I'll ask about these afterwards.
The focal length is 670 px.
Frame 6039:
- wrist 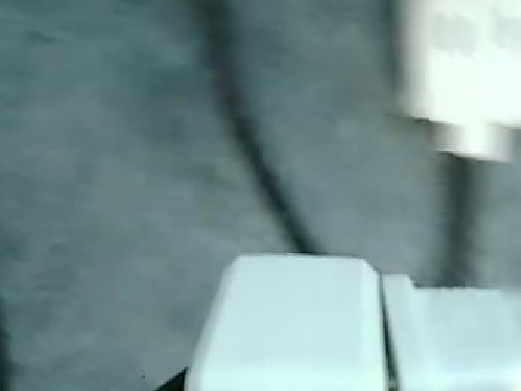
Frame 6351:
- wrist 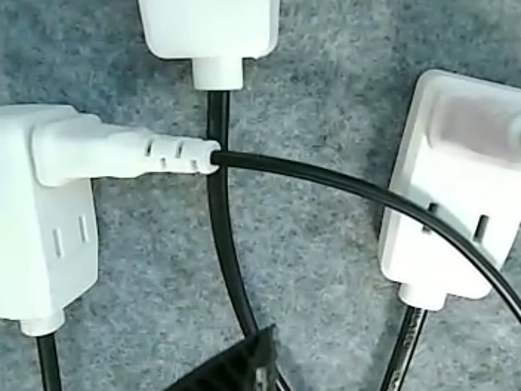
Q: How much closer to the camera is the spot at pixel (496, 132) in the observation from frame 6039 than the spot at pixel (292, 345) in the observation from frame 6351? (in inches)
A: 1.5
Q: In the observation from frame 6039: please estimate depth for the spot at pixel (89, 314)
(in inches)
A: 9.4
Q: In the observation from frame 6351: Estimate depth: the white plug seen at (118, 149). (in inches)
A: 7.2
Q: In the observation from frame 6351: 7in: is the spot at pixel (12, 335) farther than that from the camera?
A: yes
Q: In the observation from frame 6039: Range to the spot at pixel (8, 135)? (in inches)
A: 9.5
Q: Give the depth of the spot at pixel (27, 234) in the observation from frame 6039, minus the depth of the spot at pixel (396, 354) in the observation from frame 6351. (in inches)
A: 1.8
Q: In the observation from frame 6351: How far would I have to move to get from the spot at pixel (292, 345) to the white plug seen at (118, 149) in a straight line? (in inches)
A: 3.3
